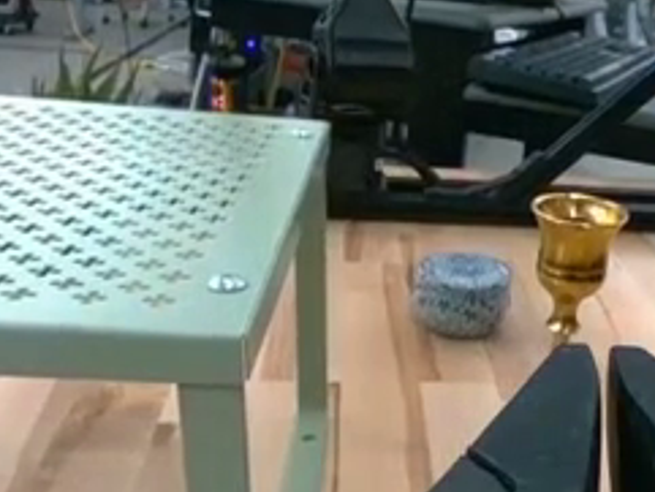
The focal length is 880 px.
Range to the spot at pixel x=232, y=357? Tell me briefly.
That's 8.4 inches.
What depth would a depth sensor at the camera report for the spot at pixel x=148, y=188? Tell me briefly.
Approximately 11.9 inches.
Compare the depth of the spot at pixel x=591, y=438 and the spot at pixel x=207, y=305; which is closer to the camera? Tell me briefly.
the spot at pixel x=591, y=438
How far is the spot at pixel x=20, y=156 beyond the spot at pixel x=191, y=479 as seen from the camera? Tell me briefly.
The spot at pixel x=20, y=156 sits 4.1 inches further back.
